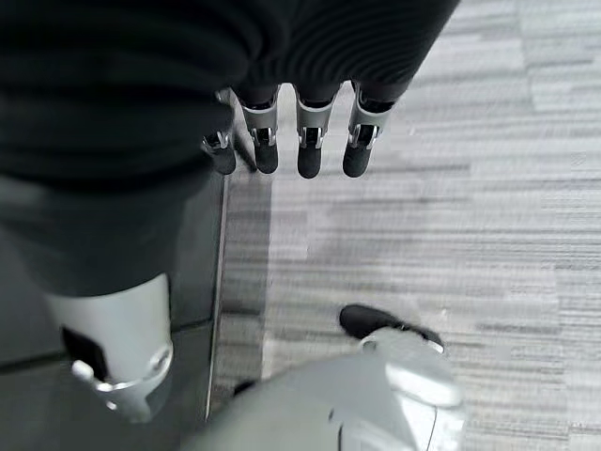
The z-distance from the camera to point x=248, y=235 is 64.6 centimeters.
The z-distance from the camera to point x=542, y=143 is 55.7 centimeters.
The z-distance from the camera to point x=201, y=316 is 36.1 centimeters.
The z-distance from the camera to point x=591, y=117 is 54.7 centimeters.
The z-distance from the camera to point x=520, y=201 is 54.7 centimeters.
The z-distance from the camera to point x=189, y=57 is 5.2 centimeters.
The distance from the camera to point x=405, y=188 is 59.5 centimeters.
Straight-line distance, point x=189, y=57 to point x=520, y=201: 66.8 centimeters.
